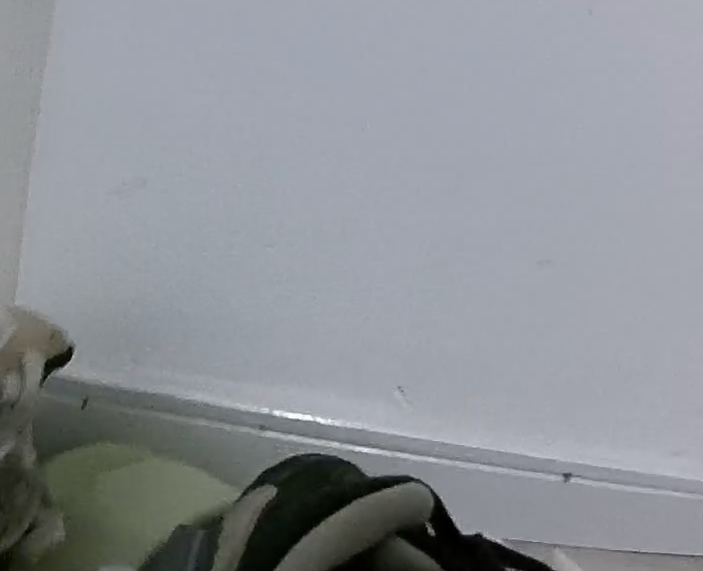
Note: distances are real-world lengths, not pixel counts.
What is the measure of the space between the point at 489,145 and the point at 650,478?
242 millimetres

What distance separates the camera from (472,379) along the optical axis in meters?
0.40

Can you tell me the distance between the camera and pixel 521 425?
0.42 metres

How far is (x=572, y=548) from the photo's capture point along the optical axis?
1.472 ft

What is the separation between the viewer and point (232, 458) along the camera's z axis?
0.38 m

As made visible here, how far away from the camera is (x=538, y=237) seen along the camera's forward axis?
37.8cm

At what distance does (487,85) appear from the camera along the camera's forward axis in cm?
34.7

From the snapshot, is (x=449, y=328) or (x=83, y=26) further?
(x=449, y=328)

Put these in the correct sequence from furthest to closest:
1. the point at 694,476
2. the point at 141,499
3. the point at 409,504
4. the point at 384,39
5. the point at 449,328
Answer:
1. the point at 694,476
2. the point at 449,328
3. the point at 384,39
4. the point at 141,499
5. the point at 409,504

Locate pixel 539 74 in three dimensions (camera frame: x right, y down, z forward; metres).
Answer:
(0.093, -0.104, 0.349)

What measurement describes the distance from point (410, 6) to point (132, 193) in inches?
6.14

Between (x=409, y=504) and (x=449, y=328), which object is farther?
(x=449, y=328)

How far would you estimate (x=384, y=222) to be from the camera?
362mm

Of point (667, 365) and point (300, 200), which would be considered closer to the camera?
point (300, 200)

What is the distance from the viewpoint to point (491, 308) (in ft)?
1.27

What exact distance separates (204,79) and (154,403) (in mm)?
163

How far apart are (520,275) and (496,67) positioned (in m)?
0.11

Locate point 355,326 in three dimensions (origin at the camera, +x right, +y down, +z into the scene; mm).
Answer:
(2, 21, 379)

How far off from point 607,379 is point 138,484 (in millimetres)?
272

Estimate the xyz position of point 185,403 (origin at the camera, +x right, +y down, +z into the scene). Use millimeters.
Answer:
(-84, 60, 369)

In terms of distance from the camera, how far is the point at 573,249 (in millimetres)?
385

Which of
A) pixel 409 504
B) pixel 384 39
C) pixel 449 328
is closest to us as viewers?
pixel 409 504

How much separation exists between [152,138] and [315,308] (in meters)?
0.12
